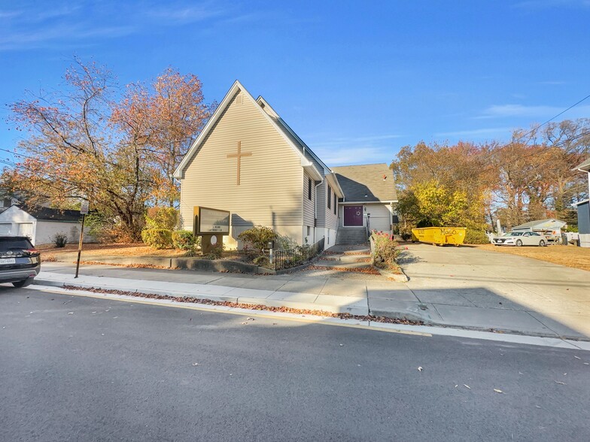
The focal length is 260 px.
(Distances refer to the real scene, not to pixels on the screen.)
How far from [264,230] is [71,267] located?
28.0 ft

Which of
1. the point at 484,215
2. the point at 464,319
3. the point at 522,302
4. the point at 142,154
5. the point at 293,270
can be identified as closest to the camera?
the point at 464,319

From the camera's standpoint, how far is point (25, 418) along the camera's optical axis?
2.42 meters

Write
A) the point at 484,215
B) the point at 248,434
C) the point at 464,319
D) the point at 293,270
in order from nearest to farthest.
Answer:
the point at 248,434 → the point at 464,319 → the point at 293,270 → the point at 484,215

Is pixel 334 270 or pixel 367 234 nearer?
pixel 334 270

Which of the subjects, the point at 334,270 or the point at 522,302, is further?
the point at 334,270

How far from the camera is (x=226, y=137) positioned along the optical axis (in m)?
14.5

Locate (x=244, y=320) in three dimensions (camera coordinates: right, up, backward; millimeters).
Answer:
(-1021, -2005, -5281)

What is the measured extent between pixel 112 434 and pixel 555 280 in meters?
12.3

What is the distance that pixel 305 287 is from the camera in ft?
24.9

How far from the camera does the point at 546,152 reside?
34031 millimetres

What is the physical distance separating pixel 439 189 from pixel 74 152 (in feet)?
91.5

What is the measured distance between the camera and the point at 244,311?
5.88 meters

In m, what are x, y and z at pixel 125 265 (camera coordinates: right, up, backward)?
(-7.56, -2.00, -11.70)

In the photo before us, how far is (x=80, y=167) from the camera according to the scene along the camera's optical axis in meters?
15.9

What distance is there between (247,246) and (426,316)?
8719 millimetres

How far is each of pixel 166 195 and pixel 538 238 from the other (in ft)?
109

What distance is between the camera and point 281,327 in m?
4.93

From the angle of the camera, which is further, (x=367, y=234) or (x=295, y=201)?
(x=367, y=234)

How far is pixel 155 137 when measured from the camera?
19.7 metres

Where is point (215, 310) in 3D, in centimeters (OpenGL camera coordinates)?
(-180, -204, -595)

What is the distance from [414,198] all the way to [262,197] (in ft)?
51.4

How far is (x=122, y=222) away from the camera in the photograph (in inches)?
802
